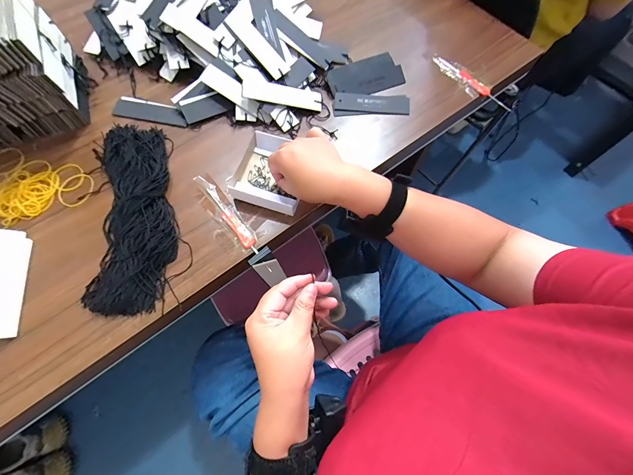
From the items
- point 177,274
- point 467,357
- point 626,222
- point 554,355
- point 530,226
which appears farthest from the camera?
point 530,226

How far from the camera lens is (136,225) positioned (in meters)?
0.38

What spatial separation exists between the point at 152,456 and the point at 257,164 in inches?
43.92

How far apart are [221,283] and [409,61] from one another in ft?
1.59

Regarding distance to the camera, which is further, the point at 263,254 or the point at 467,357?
the point at 263,254

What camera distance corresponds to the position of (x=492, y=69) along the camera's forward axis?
68.9cm

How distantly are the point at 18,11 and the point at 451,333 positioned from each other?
62.7 centimetres

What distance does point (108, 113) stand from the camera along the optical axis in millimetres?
484

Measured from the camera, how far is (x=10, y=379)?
1.110 ft

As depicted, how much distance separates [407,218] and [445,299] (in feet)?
0.85

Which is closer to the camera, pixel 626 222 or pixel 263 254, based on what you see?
pixel 263 254

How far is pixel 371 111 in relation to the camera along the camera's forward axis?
501 mm

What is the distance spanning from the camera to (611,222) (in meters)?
1.24

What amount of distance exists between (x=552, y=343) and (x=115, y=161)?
54.1 centimetres

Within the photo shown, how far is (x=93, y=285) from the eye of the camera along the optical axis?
1.226 feet

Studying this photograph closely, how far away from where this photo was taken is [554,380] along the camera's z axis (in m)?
0.19

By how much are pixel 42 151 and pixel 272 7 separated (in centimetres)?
43.6

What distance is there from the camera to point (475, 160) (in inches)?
54.59

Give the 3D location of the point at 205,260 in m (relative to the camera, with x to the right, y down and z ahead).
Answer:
(-0.148, 0.031, 0.395)

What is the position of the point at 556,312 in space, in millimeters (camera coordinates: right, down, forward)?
(185, 58, 229)

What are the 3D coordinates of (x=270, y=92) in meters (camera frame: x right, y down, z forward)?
(-0.074, -0.232, 0.474)

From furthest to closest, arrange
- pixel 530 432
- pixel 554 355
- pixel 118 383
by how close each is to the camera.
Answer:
pixel 118 383 > pixel 554 355 > pixel 530 432

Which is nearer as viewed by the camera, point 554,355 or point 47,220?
point 554,355
